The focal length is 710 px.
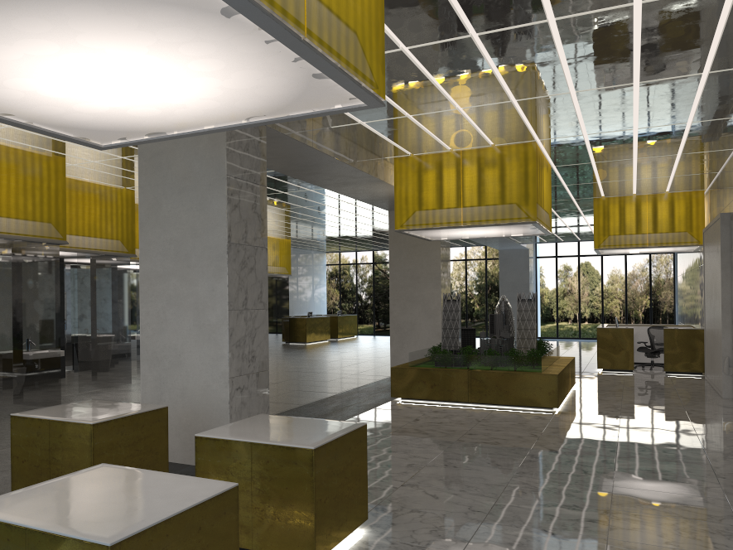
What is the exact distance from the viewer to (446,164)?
57.1 feet

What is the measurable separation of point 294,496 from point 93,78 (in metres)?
4.08

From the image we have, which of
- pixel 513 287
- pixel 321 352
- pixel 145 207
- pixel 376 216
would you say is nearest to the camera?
pixel 145 207

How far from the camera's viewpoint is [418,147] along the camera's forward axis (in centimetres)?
1669

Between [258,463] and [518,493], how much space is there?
4.36 metres

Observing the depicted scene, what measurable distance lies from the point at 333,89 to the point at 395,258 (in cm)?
1820

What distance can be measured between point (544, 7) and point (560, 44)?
58.9 inches

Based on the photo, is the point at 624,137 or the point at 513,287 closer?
the point at 624,137

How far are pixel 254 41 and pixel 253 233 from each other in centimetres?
674

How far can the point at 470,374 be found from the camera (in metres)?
17.5

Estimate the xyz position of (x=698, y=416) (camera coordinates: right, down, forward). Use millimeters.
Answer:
(6712, 2992, 16995)

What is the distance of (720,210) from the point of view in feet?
73.0

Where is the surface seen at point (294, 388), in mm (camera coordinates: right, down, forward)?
(-2023, 3210, 20177)

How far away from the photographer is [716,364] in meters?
21.6

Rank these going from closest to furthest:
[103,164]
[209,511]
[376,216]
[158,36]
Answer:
[158,36] < [209,511] < [103,164] < [376,216]

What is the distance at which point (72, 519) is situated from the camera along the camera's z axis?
13.2 ft

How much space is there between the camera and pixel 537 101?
13458mm

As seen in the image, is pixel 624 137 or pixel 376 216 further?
pixel 376 216

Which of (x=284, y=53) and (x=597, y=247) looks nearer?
(x=284, y=53)

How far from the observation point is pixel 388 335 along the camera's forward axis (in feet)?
165

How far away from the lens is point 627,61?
1158 centimetres

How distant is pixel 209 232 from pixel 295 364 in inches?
705

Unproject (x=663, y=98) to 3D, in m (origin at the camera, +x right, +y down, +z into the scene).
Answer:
(4.88, -2.99, 13.85)
